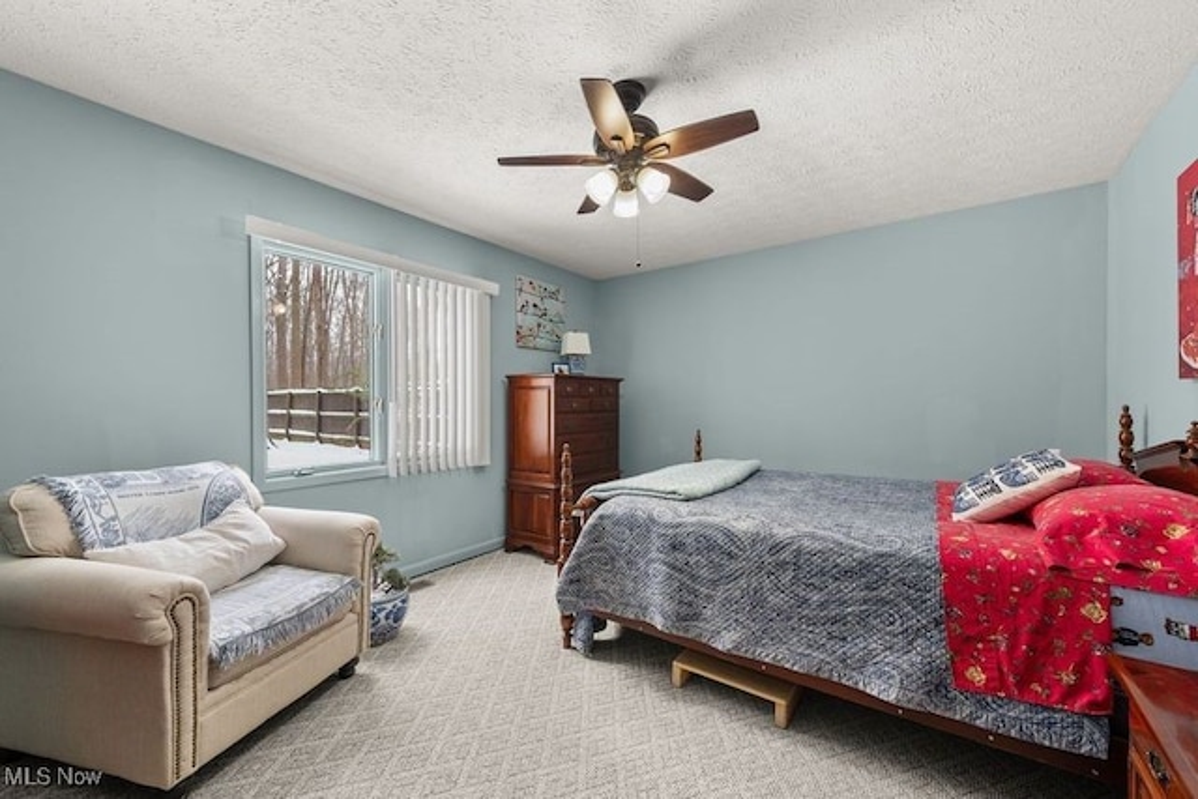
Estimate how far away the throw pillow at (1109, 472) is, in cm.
189.6
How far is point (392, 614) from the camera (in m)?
2.59
